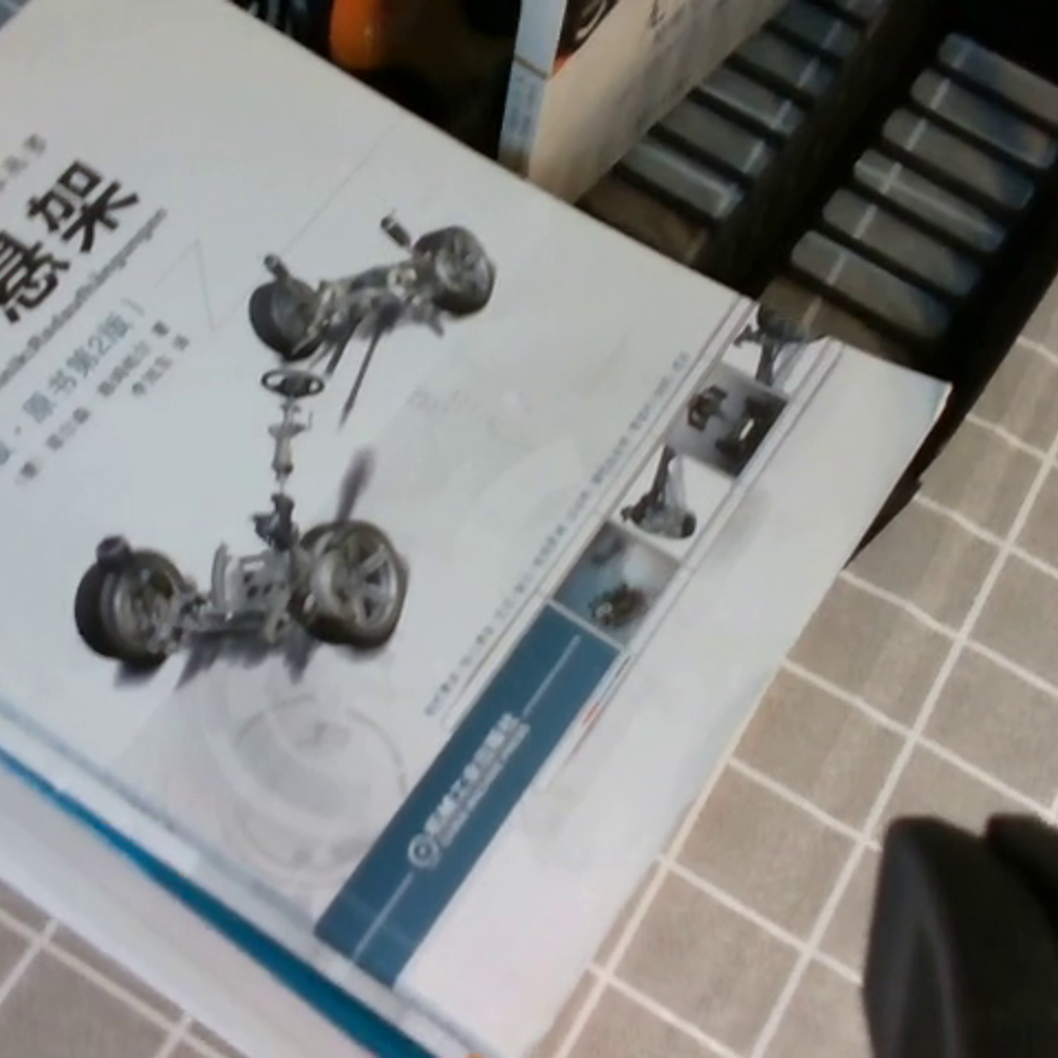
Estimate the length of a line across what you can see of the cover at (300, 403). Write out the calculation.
Physical size ≈ 19.7 cm
Endpoints: (51, 794), (461, 151)
Apparent size = sqrt((461 - 51)^2 + (794 - 151)^2) = 763 px
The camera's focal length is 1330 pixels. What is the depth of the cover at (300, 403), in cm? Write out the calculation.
Depth = focal length * physical size / apparent size = 1330 * 19.7 / 763 = 34.3 cm
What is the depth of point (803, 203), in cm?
48.5
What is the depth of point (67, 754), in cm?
30.5
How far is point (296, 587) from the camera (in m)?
0.315
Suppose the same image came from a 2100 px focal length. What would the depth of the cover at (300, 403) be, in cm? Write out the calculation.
Depth = focal length * physical size / apparent size = 2100 * 19.7 / 763 = 54.2 cm
